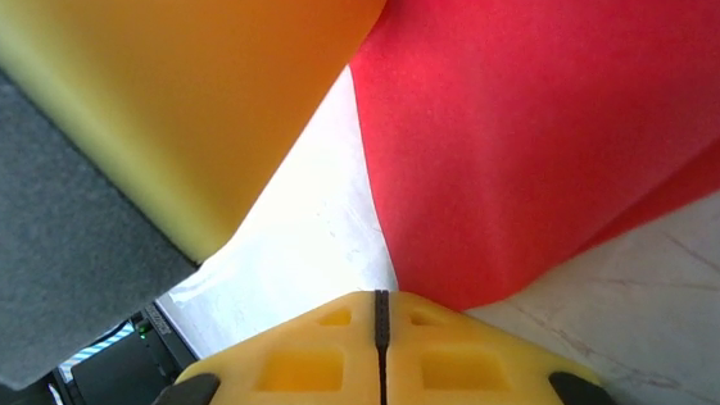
gap fingertips the red sheet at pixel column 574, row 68: 6 cm
